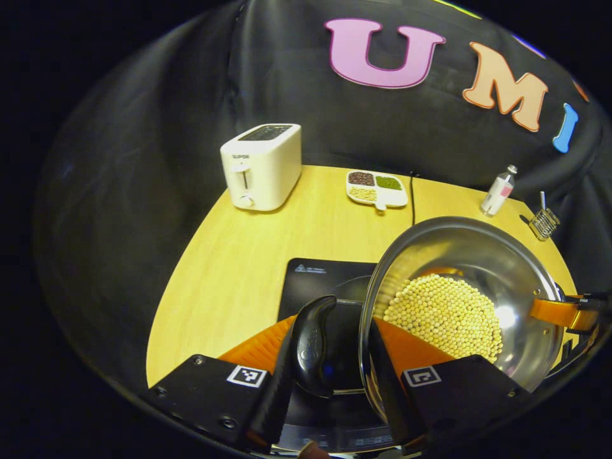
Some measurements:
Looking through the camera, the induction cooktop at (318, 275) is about 0.27 m away.
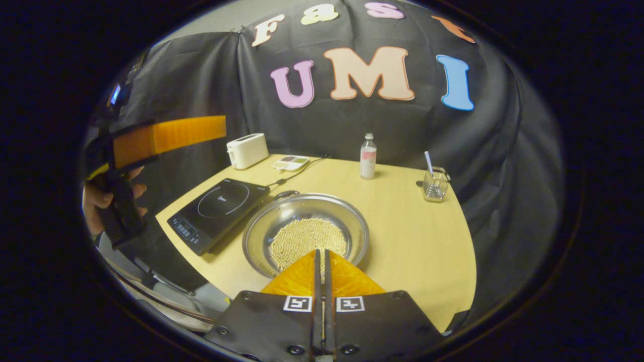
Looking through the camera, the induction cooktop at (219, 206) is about 0.41 m away.
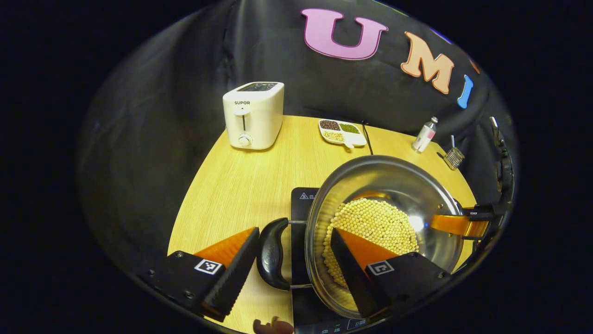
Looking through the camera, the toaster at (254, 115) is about 0.29 m away.
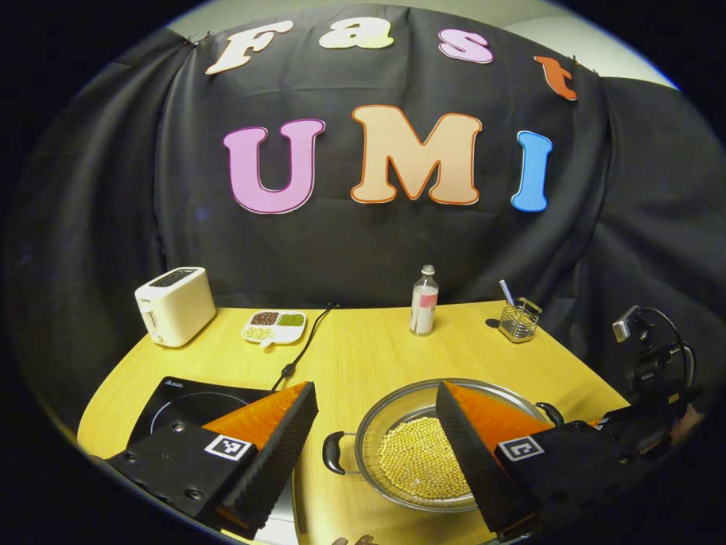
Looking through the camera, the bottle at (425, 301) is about 0.55 m away.
